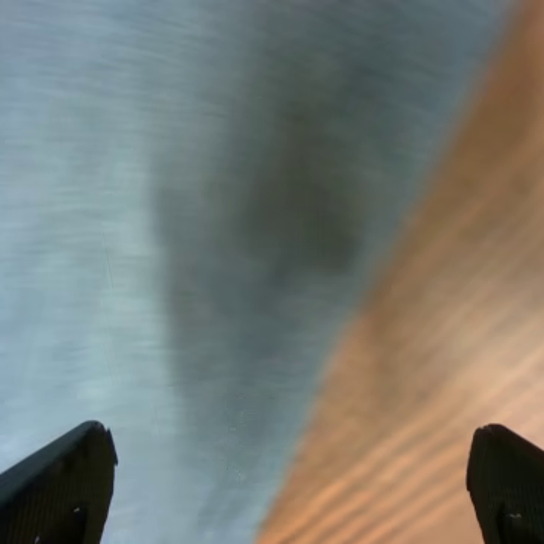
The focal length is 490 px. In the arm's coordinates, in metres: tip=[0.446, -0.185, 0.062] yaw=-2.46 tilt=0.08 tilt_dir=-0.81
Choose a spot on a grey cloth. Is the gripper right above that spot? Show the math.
Grey cloth: pixel (121, 173)
Going straight down, the gripper lands at: (292, 310)
Gap right in the picture ≈ -0.049 m
Gap up in the picture ≈ 0.044 m
Picture right, in the arm's axes = (cos(yaw), sin(yaw)) = (cos(-2.46), sin(-2.46)) = (-0.777, -0.630)
Picture up, in the arm's axes = (-sin(yaw), cos(yaw)) = (0.630, -0.777)
Move = gap right · picture right + gap up · picture up = -0.049 · (-0.777, -0.630) + 0.044 · (0.630, -0.777) = (0.066, -0.003) m
Target = tip + move = (0.446, -0.185) + (0.066, -0.003) = (0.512, -0.188) m
Length of the move = √(0.066² + (-0.003)²) = 0.066 m
Lined up (within 0.02 m)? 0.066 ≥ 0.02, so no
